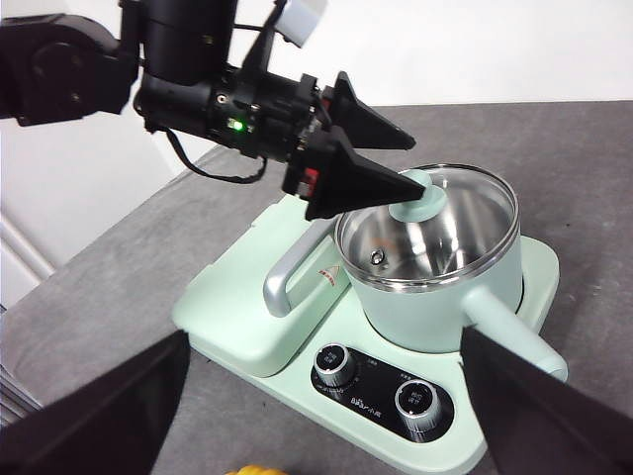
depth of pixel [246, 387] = 49.7 centimeters
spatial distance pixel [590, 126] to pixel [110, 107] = 63.2 centimeters
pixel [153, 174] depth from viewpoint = 159.1 centimeters
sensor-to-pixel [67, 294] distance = 76.5 centimeters
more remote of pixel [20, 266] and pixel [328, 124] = pixel [20, 266]
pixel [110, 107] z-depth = 30.0 centimeters
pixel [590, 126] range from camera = 64.4 centimeters
